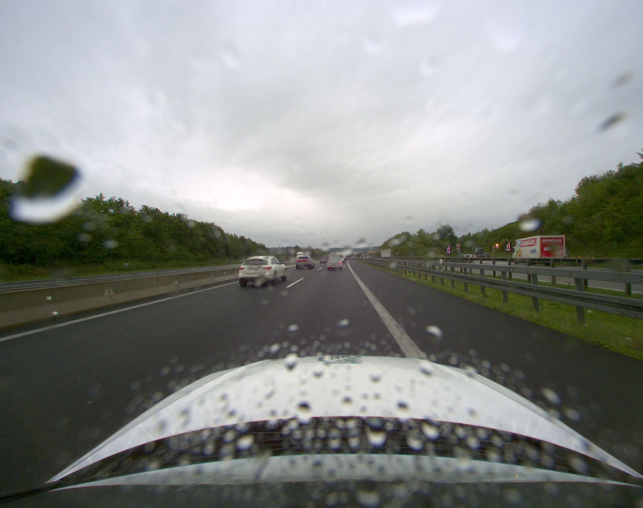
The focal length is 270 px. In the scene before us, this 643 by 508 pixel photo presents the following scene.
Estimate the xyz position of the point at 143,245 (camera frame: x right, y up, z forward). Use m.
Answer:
(-31.20, 1.51, 49.05)

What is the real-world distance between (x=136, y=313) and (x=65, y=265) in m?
36.6

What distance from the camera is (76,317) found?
24.6 ft

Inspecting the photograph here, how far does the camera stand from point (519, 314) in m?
6.37

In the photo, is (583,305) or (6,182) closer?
(583,305)

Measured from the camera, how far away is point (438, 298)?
9.08m

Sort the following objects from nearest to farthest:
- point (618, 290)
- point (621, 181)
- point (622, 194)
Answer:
1. point (618, 290)
2. point (622, 194)
3. point (621, 181)

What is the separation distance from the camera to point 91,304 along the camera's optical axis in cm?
857

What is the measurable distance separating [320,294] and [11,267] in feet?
116

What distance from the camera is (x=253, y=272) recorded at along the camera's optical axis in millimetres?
13631

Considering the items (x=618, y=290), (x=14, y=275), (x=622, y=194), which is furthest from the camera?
(x=622, y=194)

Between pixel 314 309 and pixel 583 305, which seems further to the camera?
pixel 314 309

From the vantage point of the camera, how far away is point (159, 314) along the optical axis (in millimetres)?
7734

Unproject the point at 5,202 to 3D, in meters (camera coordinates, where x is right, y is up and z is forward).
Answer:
(-33.97, 5.43, 30.86)

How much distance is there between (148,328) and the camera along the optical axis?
612 centimetres

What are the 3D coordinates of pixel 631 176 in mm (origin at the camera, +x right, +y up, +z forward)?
(46768, 11603, 37345)

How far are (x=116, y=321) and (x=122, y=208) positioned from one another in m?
48.5

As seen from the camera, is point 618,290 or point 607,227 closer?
point 618,290

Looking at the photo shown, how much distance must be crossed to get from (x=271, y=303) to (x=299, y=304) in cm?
99

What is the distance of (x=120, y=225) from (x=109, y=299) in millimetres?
47445

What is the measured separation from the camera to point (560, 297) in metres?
5.47

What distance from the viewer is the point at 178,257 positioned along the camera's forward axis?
59.5m

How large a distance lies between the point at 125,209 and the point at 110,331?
51938 mm
